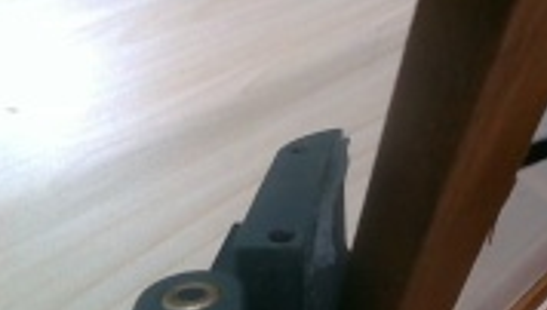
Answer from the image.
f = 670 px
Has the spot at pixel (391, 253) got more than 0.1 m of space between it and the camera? no
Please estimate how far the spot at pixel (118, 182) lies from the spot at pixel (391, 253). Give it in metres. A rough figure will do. Estimated: 0.22 m.
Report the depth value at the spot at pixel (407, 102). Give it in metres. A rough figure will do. 0.06 m from the camera.
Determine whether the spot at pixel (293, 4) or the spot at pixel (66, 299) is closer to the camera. The spot at pixel (66, 299) is nearer.
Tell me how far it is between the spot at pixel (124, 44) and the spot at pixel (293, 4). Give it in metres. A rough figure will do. I'd say 0.10 m.
